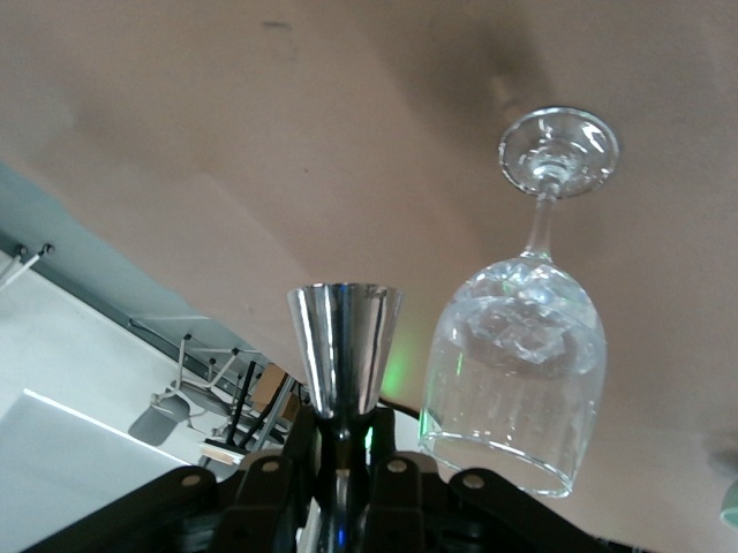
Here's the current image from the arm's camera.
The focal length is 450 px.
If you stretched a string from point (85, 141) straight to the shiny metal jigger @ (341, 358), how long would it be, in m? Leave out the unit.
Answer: 0.449
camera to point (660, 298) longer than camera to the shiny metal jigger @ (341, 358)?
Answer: Yes.
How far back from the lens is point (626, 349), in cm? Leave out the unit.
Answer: 42.1
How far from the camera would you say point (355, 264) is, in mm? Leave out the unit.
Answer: 466
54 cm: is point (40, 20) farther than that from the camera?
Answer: No.
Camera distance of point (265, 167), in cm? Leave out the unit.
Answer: 38.6
